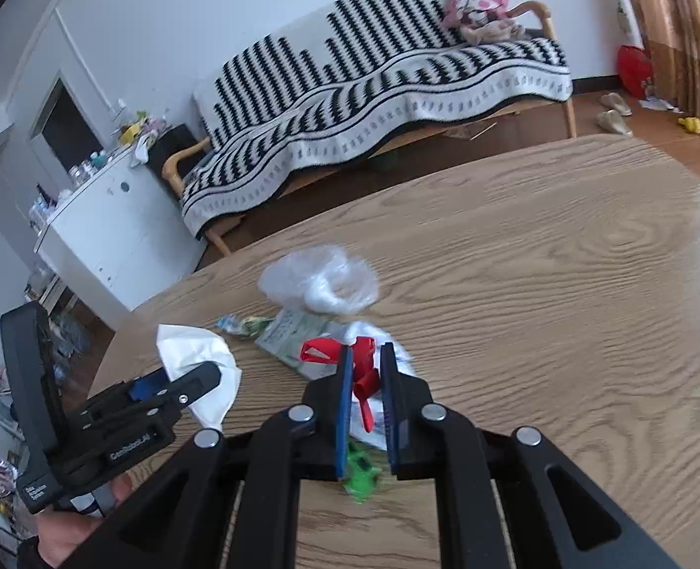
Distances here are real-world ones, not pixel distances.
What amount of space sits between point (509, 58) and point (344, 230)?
886 millimetres

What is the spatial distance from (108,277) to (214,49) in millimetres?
1358

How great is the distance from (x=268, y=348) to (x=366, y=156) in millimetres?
856

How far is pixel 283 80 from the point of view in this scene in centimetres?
124.1

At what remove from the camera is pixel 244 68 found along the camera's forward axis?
123.5 centimetres

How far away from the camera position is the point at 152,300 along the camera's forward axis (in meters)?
0.606

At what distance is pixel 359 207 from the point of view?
0.423 metres

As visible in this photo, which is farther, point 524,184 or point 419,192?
point 419,192

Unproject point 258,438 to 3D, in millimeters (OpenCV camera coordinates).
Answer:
(-24, 39, 68)

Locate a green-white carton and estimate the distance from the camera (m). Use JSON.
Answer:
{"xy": [291, 333], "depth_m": 0.298}

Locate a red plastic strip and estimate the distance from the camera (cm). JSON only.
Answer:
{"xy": [365, 388], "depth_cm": 11.1}

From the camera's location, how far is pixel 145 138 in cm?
130.5

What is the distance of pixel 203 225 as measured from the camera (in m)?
1.200

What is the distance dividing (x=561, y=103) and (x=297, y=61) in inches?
47.03

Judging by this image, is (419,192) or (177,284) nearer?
(419,192)

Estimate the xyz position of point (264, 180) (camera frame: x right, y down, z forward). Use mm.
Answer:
(-317, -381, 1047)

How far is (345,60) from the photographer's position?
115.3 centimetres

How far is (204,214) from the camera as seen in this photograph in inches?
45.74

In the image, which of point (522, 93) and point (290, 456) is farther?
point (522, 93)
